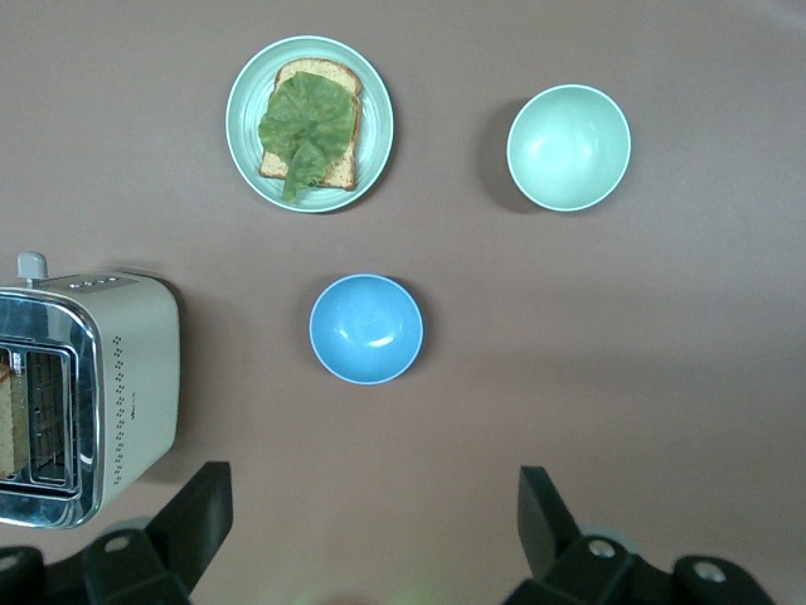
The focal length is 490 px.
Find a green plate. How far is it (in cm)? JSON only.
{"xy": [253, 87], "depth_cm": 58.0}
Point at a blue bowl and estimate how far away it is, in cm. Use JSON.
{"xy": [365, 318], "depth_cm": 62.8}
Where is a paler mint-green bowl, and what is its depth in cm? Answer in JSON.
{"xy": [569, 135], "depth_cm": 57.3}
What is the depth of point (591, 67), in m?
0.570
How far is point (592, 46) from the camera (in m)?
0.566
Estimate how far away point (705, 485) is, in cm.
64.5
